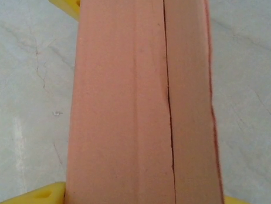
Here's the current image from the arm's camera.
Pixel (x=240, y=118) or the box at (x=131, y=114), which one's closer? Tell me briefly.
The box at (x=131, y=114) is nearer.

How far does the camera sit from pixel (x=153, y=69)? Tell me briefly.
9.4 cm.

Is distance camera to pixel (x=267, y=148) smaller than 12 cm?
no

How far back from the lens is pixel (x=7, y=76)? Tell me briefly.
Roughly 27.2 cm from the viewpoint.

Camera-to-pixel (x=49, y=20) range? Tell me briefly.
About 30.6 cm.

I need to know: is pixel (x=255, y=105) over 41 cm from the camera?
no

the camera and pixel (x=27, y=9) less than 44 cm apart?
yes

